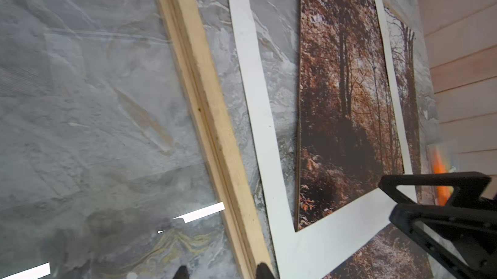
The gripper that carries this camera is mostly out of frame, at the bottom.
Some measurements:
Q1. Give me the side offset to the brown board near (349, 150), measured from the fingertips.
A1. Right by 15.6 centimeters.

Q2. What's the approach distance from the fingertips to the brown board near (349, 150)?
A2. 16.2 centimeters.

